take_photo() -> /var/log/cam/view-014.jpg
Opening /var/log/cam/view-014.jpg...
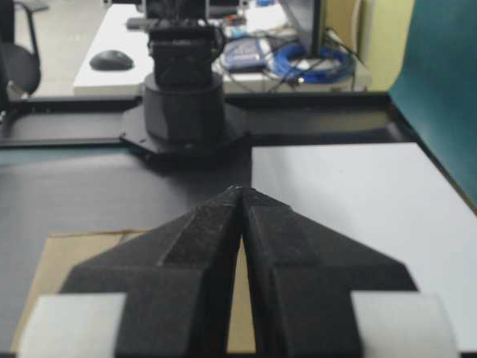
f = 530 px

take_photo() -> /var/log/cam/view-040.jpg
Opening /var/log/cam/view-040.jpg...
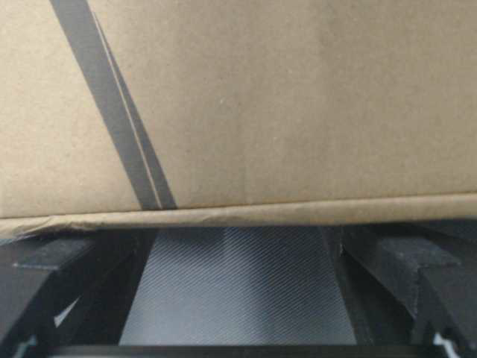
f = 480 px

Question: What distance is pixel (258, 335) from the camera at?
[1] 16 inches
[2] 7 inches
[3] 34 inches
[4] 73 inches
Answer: [2]

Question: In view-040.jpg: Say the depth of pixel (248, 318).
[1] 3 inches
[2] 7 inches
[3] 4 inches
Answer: [2]

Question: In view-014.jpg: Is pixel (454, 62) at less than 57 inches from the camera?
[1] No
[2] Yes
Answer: [2]

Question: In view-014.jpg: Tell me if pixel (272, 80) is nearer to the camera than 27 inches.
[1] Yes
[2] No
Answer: [2]

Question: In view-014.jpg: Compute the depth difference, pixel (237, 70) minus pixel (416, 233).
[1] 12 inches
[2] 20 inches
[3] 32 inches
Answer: [2]

